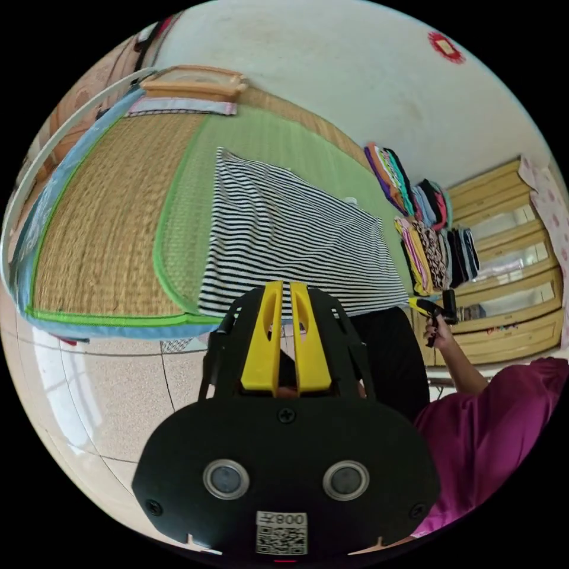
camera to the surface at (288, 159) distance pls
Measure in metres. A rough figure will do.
0.58 m
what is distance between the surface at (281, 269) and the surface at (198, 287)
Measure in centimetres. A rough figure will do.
21 cm
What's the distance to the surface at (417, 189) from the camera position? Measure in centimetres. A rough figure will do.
144 cm
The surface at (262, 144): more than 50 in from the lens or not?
no
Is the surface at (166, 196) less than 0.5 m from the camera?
yes
